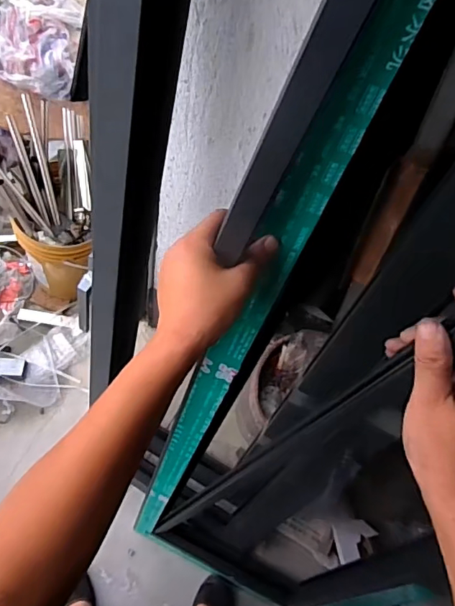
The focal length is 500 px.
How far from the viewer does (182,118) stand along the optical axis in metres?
0.771

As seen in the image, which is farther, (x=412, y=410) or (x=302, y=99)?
(x=412, y=410)

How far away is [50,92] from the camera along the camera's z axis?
1911 millimetres

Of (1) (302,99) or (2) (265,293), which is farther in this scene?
(2) (265,293)

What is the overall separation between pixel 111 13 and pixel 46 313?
1.258m

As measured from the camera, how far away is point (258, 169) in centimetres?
33.3

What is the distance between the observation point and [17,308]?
157.2 cm

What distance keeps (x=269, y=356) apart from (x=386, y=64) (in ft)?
3.305

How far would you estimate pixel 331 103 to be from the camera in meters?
0.331

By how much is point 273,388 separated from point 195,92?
0.769 meters

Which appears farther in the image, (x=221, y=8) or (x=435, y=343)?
(x=221, y=8)

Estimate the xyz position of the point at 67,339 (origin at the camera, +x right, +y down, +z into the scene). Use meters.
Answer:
(-0.519, 0.119, 1.540)

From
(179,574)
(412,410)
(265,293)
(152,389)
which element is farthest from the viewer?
(179,574)

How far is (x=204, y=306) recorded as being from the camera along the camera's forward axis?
1.240 feet

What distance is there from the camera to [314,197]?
0.385 meters

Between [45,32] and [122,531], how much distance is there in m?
1.967

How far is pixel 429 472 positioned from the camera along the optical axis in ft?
1.282

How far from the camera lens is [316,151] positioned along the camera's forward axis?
35.9 cm

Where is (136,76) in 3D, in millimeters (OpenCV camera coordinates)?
(-92, -224, 480)

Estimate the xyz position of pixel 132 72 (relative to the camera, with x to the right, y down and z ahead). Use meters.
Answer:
(-0.095, -0.226, 0.477)

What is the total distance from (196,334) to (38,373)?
4.203 feet

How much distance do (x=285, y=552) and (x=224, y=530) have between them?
0.178 metres

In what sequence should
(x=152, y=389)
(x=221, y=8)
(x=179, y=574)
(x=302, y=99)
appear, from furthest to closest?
(x=179, y=574), (x=221, y=8), (x=152, y=389), (x=302, y=99)
